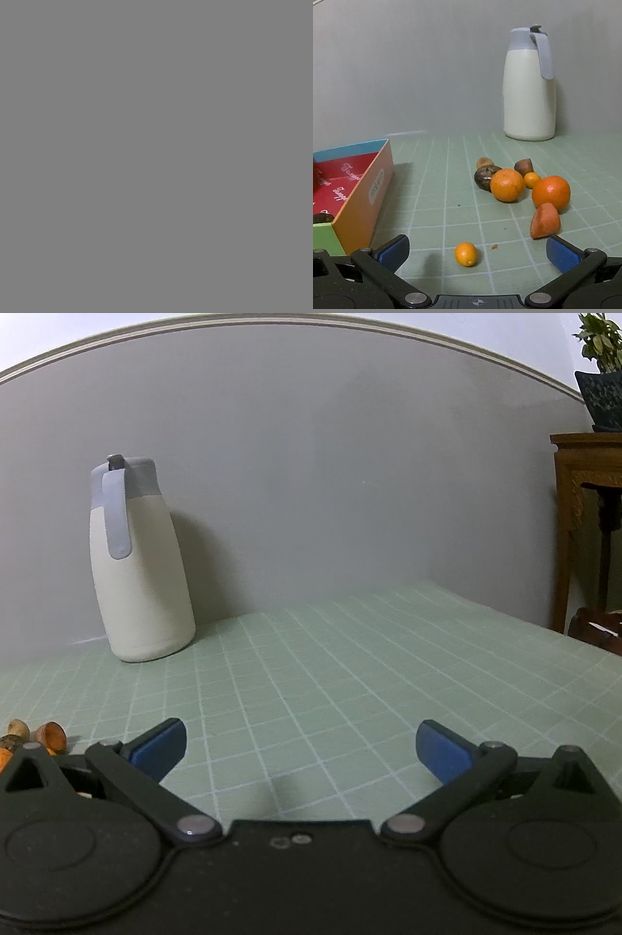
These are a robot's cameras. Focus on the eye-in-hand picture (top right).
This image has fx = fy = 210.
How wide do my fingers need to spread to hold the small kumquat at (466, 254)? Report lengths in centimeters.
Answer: roughly 1.9 centimeters
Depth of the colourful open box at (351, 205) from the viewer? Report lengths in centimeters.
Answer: Somewhere near 15.7 centimeters.
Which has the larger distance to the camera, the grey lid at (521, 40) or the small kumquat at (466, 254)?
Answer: The farther one is the grey lid.
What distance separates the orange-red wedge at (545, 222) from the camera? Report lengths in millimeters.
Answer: It's 173 millimeters away.
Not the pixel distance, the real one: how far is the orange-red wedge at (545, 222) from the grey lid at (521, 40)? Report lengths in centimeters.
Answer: Somewhere around 39.9 centimeters.
